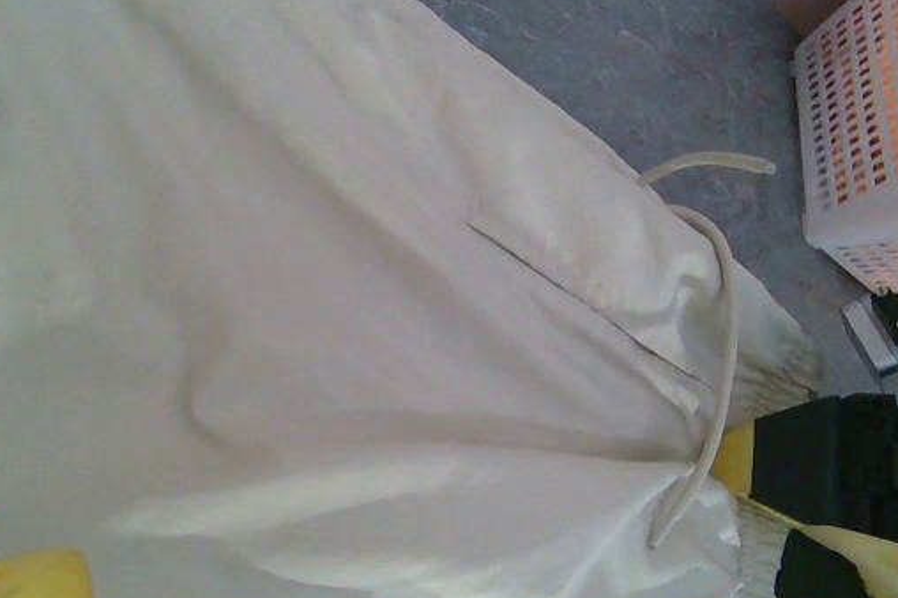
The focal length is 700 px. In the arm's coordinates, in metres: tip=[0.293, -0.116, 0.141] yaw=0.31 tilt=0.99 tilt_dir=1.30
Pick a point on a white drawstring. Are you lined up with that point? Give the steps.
White drawstring: at (729, 315)
Going straight down, the gripper lands at: (137, 555)
Offset right in the picture ~ 0.255 m
Offset up in the picture ~ 0.105 m
Picture right, in the arm's axes = (cos(yaw), sin(yaw)) = (cos(0.31), sin(0.31)) = (0.952, 0.305)
Picture up, in the arm's axes = (-sin(yaw), cos(yaw)) = (-0.305, 0.952)
Move = offset right * picture right + offset up * picture up = 0.255 * (0.952, 0.305) + 0.105 * (-0.305, 0.952) = (0.211, 0.178) m
Goal = tip + move = (0.293, -0.116) + (0.211, 0.178) = (0.504, 0.062) m
Length of the move = sqrt(0.211**2 + 0.178**2) = 0.276 m
Lined up (within 0.02 m)? 0.276 >= 0.02, so no
